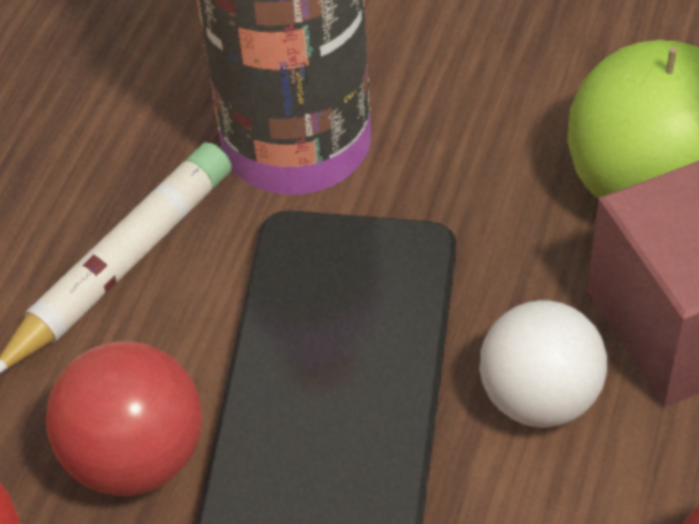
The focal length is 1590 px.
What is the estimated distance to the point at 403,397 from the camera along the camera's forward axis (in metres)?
0.51

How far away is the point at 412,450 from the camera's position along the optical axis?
19.55 inches

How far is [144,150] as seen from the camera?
0.59 m

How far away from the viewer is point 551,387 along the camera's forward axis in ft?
1.58

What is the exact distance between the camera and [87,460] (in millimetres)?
471

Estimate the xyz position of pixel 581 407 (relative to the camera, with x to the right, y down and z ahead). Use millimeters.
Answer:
(71, 45, 489)

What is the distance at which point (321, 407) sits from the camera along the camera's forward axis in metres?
0.51

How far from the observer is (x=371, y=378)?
0.51 m

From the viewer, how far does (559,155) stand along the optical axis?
0.58 meters

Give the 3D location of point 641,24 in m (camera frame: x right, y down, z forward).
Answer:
(0.113, -0.092, 0.618)

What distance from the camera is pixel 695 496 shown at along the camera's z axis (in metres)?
0.49
